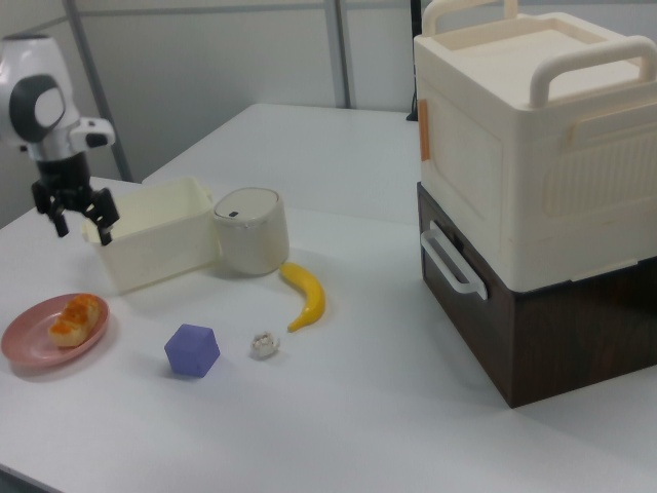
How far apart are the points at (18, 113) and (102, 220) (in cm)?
25.2
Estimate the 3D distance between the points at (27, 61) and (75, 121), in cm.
12.1
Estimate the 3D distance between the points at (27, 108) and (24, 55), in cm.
8.9
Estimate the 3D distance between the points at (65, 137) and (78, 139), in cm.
2.0
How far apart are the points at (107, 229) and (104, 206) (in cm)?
5.5
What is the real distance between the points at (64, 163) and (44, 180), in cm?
4.9
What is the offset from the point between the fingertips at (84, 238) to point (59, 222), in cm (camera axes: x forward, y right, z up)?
-0.5, -4.3, 2.9
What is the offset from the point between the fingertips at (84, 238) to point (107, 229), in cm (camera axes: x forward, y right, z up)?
-3.1, 5.1, 1.5
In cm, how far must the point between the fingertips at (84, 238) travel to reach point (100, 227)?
6.7
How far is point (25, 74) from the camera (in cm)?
85.6
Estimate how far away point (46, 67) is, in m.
0.897
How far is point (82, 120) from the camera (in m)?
1.002
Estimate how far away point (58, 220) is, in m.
1.086
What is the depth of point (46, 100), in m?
0.869
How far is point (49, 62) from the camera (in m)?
0.903
